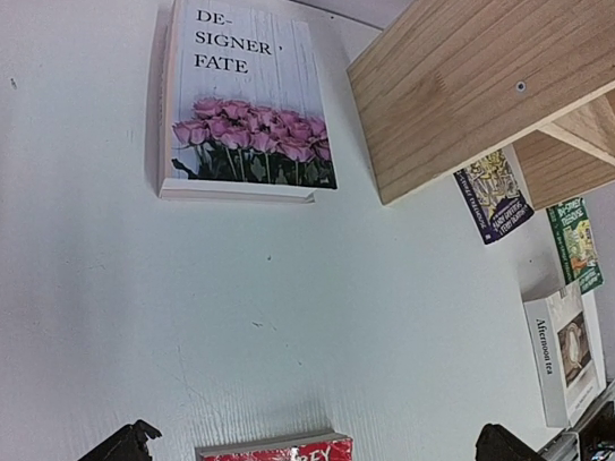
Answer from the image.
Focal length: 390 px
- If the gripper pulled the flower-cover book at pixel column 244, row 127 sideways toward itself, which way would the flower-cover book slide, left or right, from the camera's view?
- right
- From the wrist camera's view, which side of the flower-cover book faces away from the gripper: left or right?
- left
